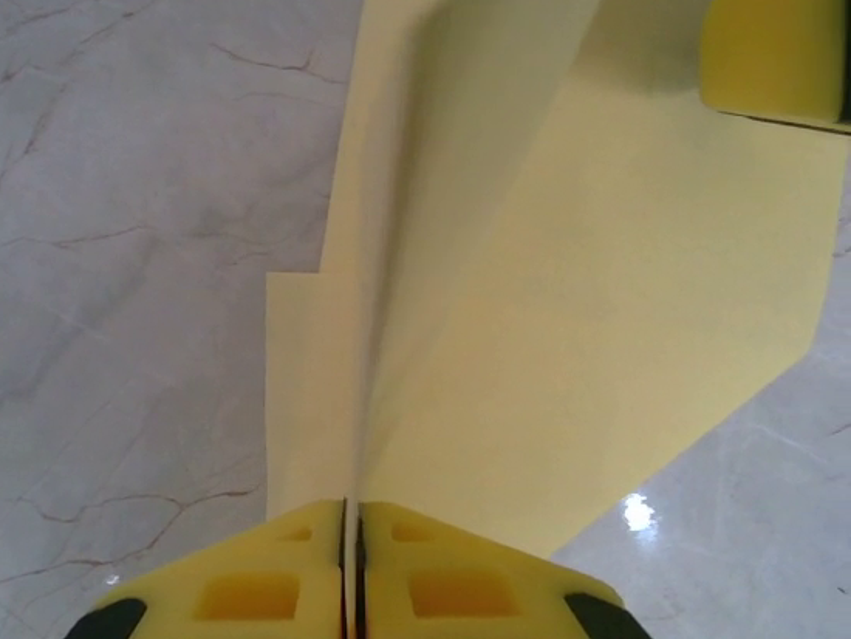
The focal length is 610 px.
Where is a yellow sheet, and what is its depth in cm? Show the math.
Pixel: (608, 262)
Endpoints: (333, 197), (826, 269)
Size in the image = sqrt((826 - 333)^2 + (269 - 197)^2) = 498 px
Actual size: about 9.7 cm
Distance = focal length * actual size / size in the image = 610 * 9.7 / 498 = 11.9 cm
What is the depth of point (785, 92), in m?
0.080
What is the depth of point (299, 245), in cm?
10.8
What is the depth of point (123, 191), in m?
0.104
